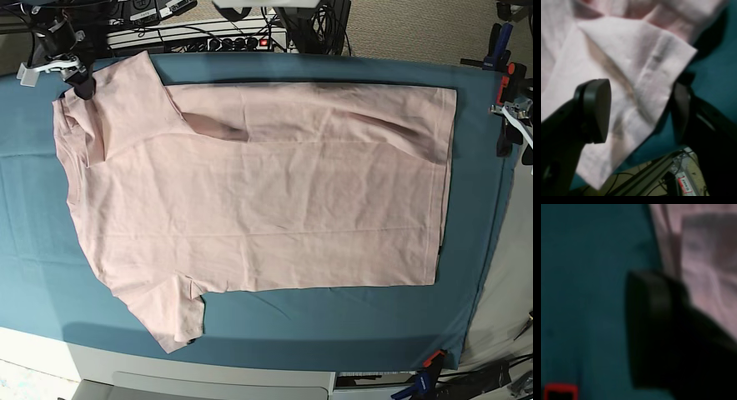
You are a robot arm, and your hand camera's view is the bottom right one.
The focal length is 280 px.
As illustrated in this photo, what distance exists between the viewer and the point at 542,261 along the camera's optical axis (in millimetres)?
238

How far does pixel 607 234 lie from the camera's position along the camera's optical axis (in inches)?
9.52

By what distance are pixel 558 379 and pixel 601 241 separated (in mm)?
125

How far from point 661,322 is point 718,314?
0.531 feet

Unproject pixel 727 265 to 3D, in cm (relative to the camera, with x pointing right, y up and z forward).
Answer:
(6.7, 2.9, 24.1)

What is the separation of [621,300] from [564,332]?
0.057 metres

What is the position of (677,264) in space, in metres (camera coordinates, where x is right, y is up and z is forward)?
(0.029, 0.030, 0.241)

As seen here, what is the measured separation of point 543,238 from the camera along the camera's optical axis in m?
0.239

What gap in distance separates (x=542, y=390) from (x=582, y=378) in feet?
0.123

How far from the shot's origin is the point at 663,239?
0.242m

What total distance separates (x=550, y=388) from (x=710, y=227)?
18.1 centimetres

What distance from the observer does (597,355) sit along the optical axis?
236 mm

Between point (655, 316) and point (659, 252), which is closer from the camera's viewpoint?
point (655, 316)

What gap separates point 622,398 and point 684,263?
12.2cm

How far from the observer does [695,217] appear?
23.0 cm

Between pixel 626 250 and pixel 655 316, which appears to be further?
pixel 626 250

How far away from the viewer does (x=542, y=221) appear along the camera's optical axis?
239 millimetres

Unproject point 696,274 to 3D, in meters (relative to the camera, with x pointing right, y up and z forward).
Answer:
(0.043, 0.021, 0.238)

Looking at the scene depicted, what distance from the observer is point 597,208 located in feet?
0.795

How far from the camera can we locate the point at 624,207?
244 millimetres
